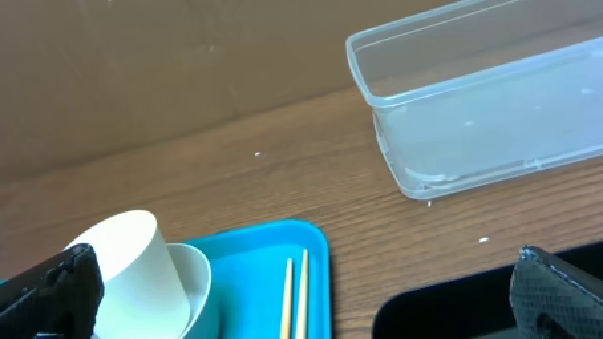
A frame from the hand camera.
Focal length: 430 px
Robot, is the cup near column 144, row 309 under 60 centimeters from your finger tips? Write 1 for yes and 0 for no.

1

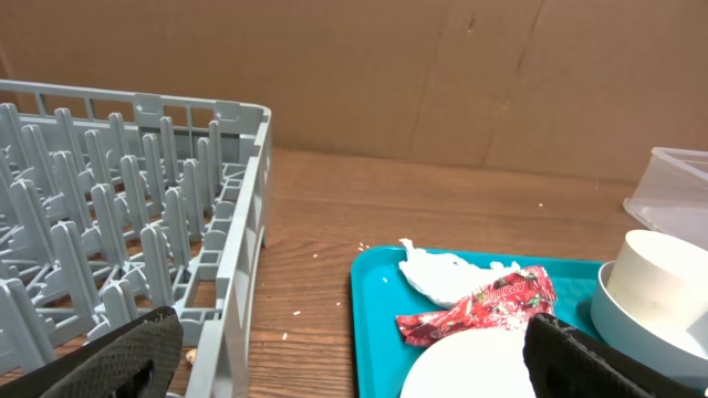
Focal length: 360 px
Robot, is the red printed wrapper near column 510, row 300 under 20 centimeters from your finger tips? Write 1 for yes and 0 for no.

0

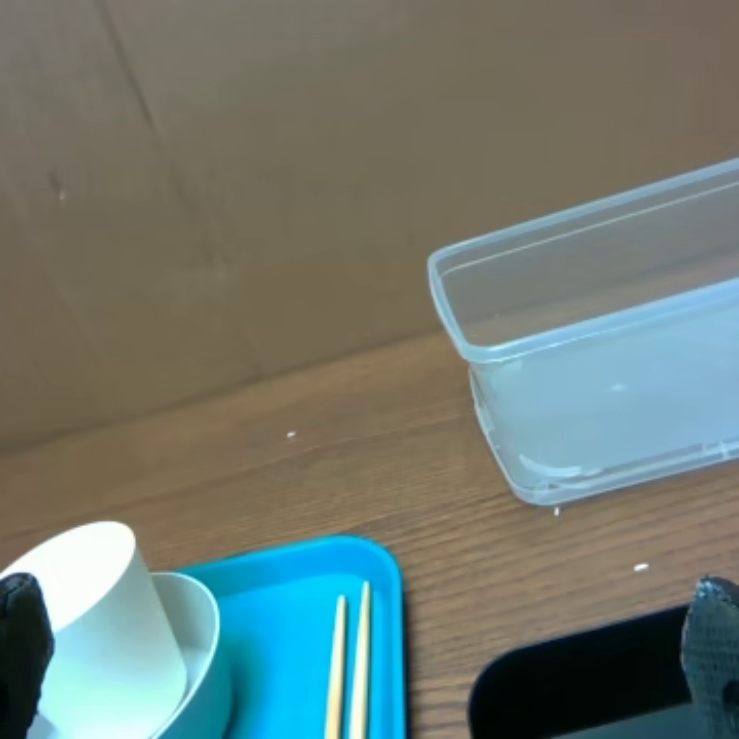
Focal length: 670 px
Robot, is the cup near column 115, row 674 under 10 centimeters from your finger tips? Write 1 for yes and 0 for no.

0

